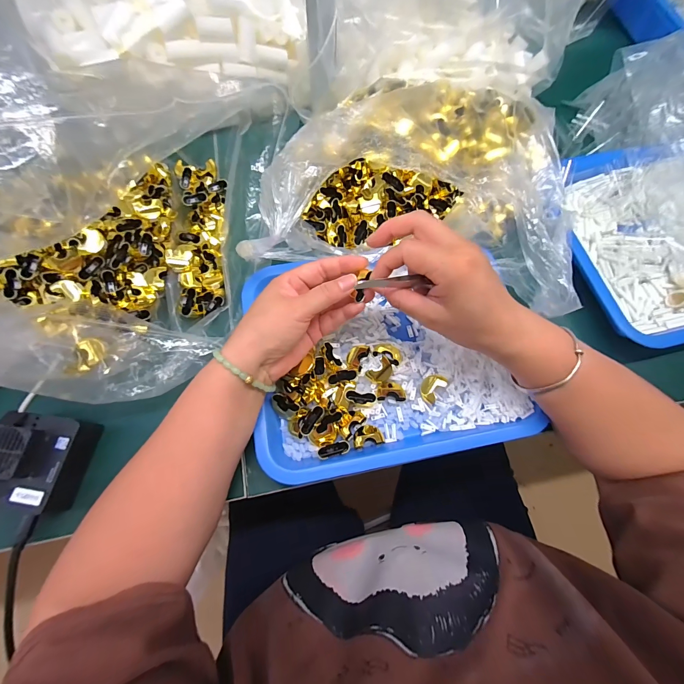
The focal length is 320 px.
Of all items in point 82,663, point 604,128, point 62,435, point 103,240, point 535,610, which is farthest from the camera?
point 604,128

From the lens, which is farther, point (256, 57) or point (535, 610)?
point (256, 57)

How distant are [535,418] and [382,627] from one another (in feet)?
0.710

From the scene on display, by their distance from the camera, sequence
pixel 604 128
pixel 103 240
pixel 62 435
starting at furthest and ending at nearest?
pixel 604 128 > pixel 103 240 > pixel 62 435

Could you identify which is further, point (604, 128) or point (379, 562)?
point (604, 128)

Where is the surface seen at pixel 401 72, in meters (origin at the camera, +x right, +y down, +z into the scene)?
(0.080, -0.360, 0.428)

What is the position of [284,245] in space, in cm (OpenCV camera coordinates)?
(-6.7, -11.3, 37.7)

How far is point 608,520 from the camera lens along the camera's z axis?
29.6cm

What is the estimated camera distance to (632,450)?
264 mm

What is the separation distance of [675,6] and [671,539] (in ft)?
2.553

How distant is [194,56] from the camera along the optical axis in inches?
15.03

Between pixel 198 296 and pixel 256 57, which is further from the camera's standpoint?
pixel 256 57

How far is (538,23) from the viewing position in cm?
42.9

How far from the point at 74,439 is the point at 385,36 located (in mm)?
598

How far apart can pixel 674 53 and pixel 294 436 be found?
0.689 metres

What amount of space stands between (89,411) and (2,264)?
0.169 metres

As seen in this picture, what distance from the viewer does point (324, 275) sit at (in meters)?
0.299

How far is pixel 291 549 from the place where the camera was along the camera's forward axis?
0.527 meters

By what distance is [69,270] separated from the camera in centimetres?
32.8

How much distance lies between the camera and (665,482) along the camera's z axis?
0.847 ft

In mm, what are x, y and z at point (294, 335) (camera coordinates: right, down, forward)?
(-40, -6, 268)

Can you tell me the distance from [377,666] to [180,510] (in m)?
0.163

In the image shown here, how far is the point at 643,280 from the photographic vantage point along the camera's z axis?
0.376 m
